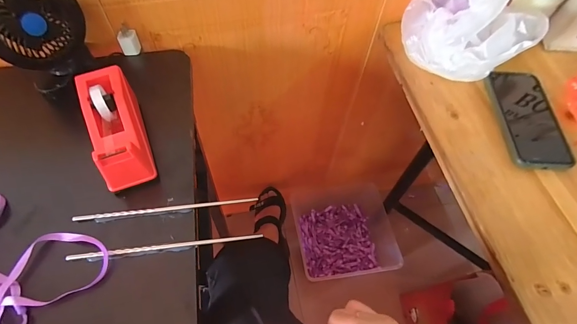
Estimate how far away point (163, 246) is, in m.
0.36
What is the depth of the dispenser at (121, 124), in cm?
40.7
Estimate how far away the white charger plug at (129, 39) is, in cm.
51.5
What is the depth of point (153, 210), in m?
0.39
